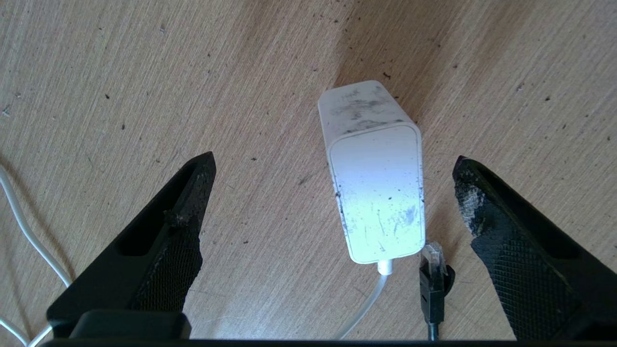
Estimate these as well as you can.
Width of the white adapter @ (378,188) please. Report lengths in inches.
1.1 in.
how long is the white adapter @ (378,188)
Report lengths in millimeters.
67 mm.
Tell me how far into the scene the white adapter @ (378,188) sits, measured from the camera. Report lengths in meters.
0.098 m.
